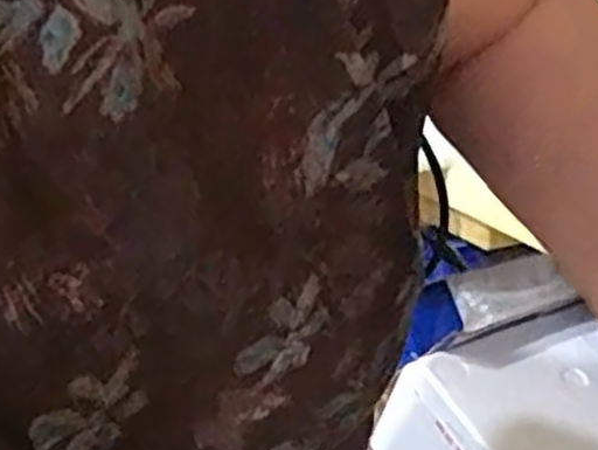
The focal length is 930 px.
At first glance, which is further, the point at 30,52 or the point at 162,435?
the point at 162,435

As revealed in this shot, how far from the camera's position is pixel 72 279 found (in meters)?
0.211

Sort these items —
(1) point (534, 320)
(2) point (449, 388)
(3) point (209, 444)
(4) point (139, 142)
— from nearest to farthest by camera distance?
1. (4) point (139, 142)
2. (3) point (209, 444)
3. (2) point (449, 388)
4. (1) point (534, 320)

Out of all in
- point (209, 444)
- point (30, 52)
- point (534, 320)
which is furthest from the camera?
point (534, 320)

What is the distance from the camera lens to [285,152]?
238 millimetres

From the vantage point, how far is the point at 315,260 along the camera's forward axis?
0.262 meters

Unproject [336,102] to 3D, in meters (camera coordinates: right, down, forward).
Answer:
(0.010, -0.031, 0.237)

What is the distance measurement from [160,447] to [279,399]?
0.038 metres

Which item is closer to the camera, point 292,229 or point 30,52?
point 30,52

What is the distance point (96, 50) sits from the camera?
18.6 centimetres

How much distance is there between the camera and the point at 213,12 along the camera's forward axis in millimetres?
205

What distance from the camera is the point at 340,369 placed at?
0.957ft

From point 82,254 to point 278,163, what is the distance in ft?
0.186

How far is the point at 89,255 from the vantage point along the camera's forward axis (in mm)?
211

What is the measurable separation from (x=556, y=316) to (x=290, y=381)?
2.802ft

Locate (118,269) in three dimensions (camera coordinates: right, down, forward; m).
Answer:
(-0.042, 0.010, 0.218)

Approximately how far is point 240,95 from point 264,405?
0.344 ft

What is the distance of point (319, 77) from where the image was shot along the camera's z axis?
0.755 ft

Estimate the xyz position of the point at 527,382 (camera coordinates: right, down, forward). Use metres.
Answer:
(0.250, 0.173, 0.995)

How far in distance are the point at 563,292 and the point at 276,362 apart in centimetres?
88.7

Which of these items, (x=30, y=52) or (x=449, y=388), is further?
(x=449, y=388)

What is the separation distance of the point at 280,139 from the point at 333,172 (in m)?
0.024

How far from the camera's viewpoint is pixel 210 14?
0.205 metres
